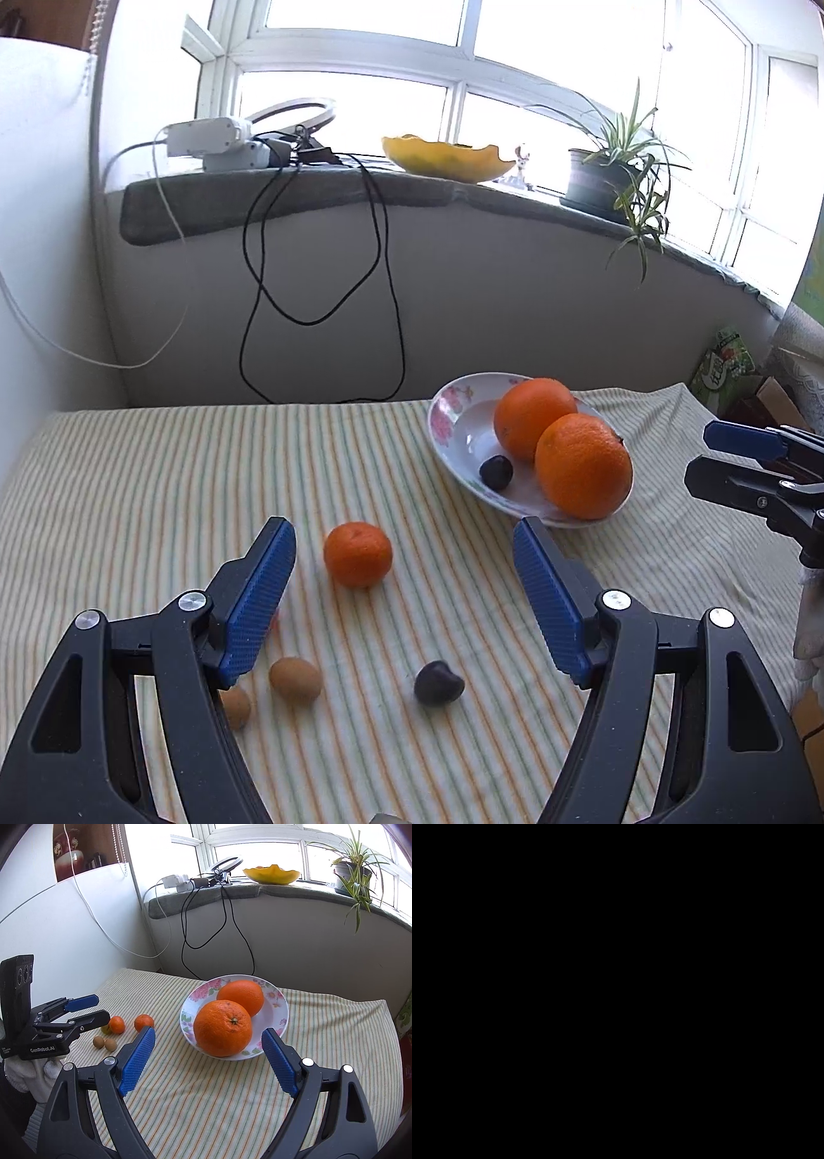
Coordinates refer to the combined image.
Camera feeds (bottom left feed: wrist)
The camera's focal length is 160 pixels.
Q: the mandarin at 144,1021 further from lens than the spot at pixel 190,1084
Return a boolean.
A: true
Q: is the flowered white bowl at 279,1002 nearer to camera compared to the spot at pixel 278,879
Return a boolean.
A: true
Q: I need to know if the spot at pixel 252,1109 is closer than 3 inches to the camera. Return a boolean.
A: false
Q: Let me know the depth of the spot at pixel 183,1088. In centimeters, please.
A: Maybe 18.5 centimeters.
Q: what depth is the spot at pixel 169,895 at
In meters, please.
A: 0.484 meters, roughly.
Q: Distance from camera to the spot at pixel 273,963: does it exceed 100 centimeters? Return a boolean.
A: false
